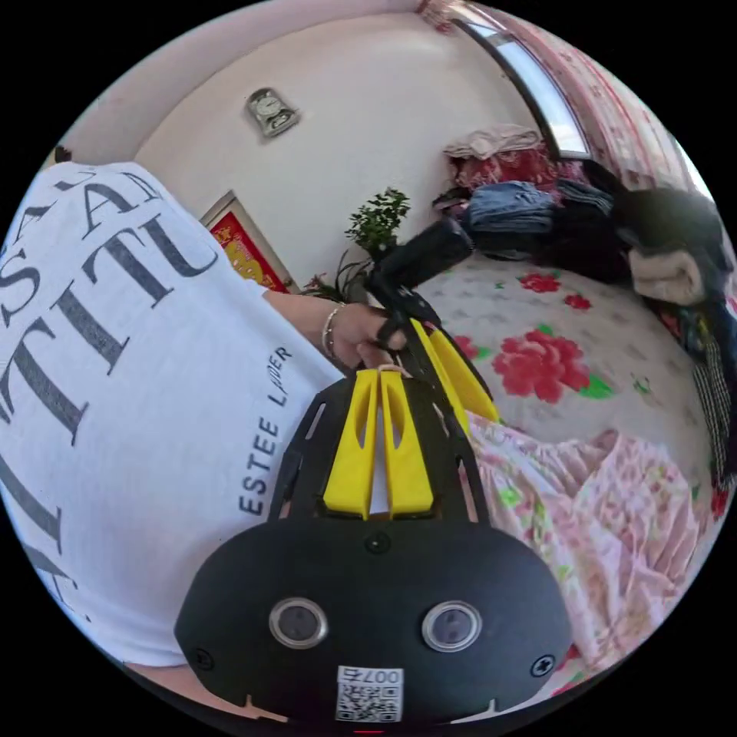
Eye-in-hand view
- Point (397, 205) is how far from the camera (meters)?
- 1.061 meters.
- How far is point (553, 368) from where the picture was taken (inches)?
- 14.2 inches.
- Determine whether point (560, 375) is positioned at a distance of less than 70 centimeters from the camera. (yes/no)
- Yes.
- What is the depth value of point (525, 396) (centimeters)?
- 35.5 centimeters.
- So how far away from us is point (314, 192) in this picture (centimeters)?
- 126.7 centimeters.
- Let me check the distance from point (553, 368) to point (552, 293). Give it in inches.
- 13.5 inches.
